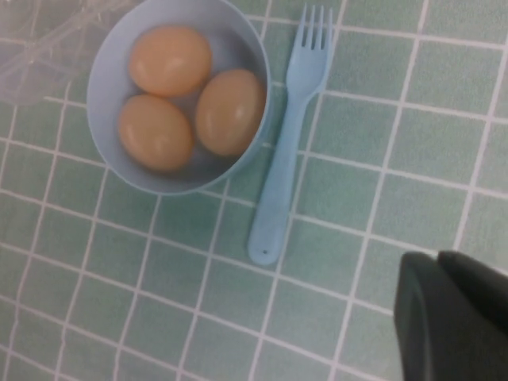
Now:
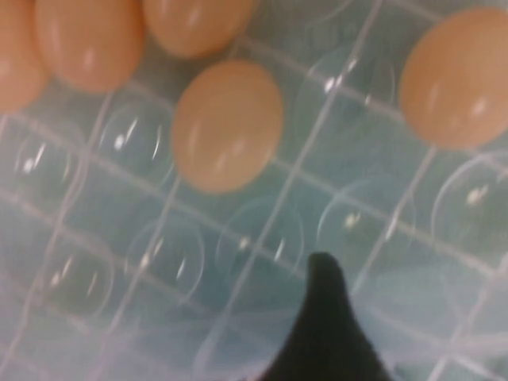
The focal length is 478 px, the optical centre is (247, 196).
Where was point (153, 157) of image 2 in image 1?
out of view
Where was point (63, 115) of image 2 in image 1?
out of view
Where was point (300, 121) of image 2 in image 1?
out of view
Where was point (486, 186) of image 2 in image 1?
out of view
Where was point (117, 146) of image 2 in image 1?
out of view
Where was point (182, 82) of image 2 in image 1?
out of view
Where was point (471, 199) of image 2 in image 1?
out of view
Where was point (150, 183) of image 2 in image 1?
out of view
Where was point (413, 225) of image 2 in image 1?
out of view
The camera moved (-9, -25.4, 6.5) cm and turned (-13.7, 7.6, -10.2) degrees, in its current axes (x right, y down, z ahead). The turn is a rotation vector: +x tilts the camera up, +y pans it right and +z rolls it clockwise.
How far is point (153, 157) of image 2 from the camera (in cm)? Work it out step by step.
In image 1: out of view, so can't triangulate
Estimated depth ≈ 23.1 cm
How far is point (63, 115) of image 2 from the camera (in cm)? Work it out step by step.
In image 1: out of view, so can't triangulate
Estimated depth ≈ 23.9 cm
